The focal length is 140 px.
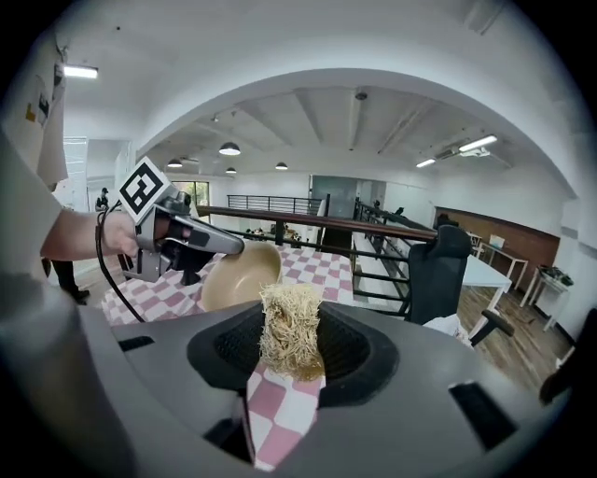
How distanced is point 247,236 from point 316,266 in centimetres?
76.1

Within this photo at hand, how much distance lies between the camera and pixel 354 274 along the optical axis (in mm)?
1069

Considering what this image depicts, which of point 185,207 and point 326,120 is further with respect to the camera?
point 326,120

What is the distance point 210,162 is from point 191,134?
154.8 centimetres

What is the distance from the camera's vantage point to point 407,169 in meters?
4.722

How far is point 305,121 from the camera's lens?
3697 mm

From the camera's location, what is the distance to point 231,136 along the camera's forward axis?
14.249ft

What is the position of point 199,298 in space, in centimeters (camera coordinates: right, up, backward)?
(-38.0, -25.0, -46.9)

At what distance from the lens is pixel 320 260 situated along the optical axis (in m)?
0.870

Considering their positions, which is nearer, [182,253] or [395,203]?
[182,253]

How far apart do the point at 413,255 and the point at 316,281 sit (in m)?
0.516

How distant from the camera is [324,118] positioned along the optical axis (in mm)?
3466

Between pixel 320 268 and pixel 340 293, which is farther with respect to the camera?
pixel 320 268

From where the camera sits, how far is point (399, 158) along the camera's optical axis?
4688 millimetres

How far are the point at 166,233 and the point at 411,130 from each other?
5.199 metres

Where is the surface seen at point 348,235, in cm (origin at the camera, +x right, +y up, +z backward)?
(208.9, -3.5, -540.7)

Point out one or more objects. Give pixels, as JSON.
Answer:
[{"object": "scrubber", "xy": [291, 329]}, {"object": "bowl", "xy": [241, 276]}]

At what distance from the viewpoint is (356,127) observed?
3549 millimetres
